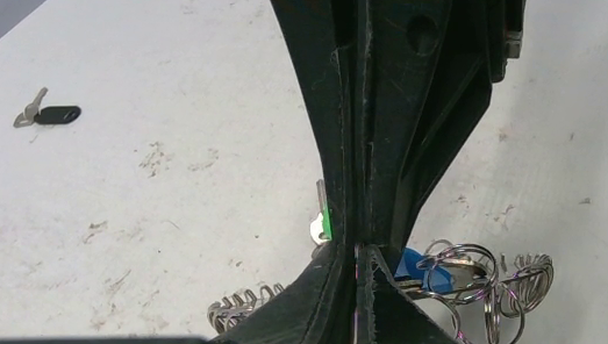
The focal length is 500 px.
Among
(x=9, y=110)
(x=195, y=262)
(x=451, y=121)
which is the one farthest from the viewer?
(x=9, y=110)

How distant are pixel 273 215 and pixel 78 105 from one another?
0.870 ft

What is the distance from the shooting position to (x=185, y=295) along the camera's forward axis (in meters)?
0.322

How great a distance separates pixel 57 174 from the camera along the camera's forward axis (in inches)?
17.42

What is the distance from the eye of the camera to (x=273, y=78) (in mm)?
433

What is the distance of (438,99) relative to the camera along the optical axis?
0.495 feet

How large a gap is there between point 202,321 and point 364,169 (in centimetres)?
20.0

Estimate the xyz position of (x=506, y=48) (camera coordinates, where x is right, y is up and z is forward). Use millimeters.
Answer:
(69, 42, 165)

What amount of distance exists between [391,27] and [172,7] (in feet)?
1.607

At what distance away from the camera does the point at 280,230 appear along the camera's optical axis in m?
0.329

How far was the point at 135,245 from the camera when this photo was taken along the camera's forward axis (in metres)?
0.363

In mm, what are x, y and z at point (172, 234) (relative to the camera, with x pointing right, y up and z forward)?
(-89, -43, 359)

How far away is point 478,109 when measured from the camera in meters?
0.170

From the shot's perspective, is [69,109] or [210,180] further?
[69,109]

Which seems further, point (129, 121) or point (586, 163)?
point (129, 121)

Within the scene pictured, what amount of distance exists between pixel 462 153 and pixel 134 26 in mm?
399

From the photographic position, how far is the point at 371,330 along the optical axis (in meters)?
0.081
